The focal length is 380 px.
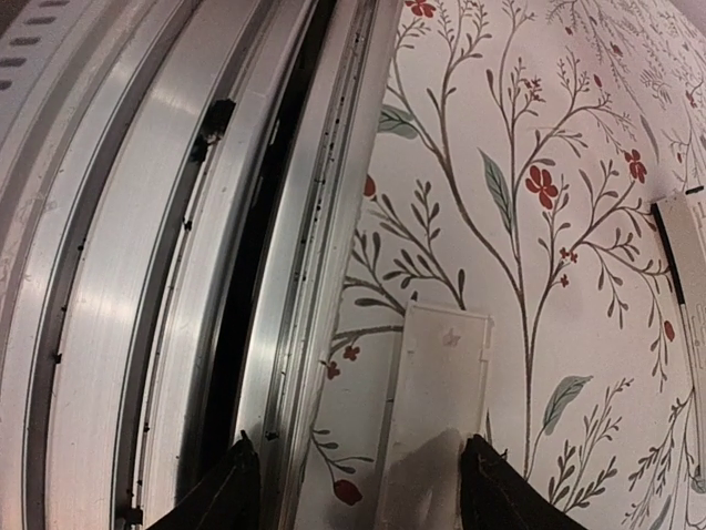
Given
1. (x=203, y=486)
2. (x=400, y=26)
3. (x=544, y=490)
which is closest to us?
(x=203, y=486)

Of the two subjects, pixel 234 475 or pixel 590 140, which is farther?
pixel 590 140

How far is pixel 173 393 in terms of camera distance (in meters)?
0.084

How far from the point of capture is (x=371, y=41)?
0.124 metres

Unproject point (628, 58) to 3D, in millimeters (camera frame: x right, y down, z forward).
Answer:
(183, -137, 178)

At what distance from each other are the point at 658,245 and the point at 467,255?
0.115 meters

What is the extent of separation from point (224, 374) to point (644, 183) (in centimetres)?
19.9

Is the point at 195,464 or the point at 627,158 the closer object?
the point at 195,464

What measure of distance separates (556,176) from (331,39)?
0.099 metres

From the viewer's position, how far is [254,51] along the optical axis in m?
0.112

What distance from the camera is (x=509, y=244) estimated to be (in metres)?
0.116

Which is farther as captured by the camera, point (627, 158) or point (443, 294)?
point (627, 158)

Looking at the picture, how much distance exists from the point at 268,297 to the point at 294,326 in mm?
10

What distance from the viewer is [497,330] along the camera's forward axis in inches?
4.27

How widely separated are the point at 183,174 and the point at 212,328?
0.044 m

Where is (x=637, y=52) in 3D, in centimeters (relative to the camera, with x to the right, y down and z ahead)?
(20.3, -15.1, 18.6)

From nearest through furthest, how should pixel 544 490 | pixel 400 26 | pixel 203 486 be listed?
pixel 203 486
pixel 544 490
pixel 400 26

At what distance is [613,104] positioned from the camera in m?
0.155

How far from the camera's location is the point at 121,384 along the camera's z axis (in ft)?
0.266

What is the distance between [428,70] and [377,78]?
0.022 meters

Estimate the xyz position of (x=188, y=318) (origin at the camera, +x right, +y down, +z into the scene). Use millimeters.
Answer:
(-42, 14, 90)

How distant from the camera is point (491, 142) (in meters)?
0.125

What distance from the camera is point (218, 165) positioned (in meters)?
0.101
